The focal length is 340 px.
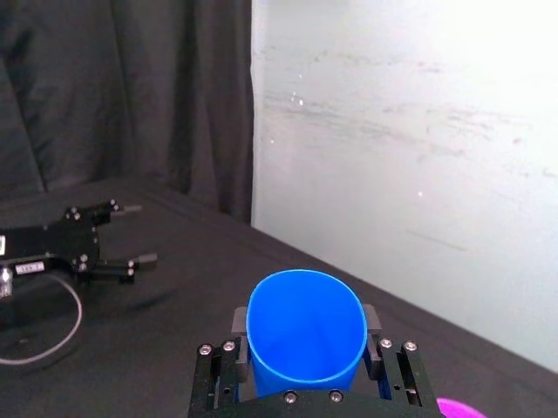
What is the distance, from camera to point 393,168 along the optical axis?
717 mm

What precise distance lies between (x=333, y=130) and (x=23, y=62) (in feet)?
2.008

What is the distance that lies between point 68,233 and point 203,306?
0.172 meters

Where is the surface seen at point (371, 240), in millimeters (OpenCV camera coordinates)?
(209, 61, 802)

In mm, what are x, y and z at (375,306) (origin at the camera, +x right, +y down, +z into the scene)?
(121, 119, 444)

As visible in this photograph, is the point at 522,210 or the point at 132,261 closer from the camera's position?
the point at 132,261

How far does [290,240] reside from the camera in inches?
38.30

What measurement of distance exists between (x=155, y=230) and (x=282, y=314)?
1.505 ft

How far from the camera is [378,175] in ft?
2.438

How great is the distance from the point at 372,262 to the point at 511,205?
31.9 centimetres

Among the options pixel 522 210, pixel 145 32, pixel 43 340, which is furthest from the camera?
pixel 145 32

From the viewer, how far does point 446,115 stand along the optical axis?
62.2 centimetres

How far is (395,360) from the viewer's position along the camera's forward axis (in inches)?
5.90

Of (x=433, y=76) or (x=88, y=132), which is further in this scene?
(x=88, y=132)

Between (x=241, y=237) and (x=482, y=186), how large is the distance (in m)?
0.444

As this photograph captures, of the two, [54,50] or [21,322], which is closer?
[21,322]

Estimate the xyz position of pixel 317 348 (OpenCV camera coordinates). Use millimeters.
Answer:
(20, 76, 193)

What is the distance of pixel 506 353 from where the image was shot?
38.4cm

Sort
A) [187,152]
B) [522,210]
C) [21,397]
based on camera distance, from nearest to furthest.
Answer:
[21,397]
[522,210]
[187,152]

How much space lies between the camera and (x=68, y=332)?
37.5 cm

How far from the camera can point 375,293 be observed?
0.469m

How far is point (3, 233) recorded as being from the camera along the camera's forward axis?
321 mm

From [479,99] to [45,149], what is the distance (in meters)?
0.818
